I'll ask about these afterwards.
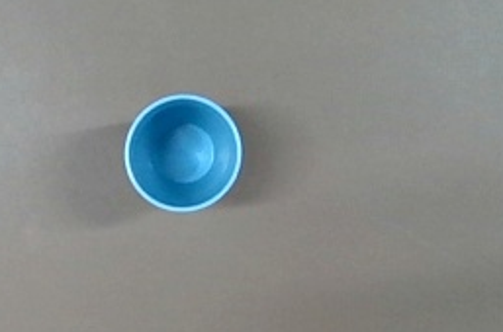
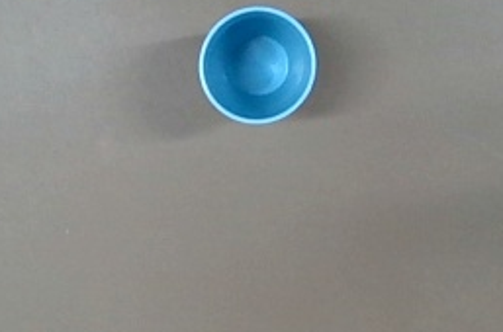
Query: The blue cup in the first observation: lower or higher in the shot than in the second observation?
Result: lower
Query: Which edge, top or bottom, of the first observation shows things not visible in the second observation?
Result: top
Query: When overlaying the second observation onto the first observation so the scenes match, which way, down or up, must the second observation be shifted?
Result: down
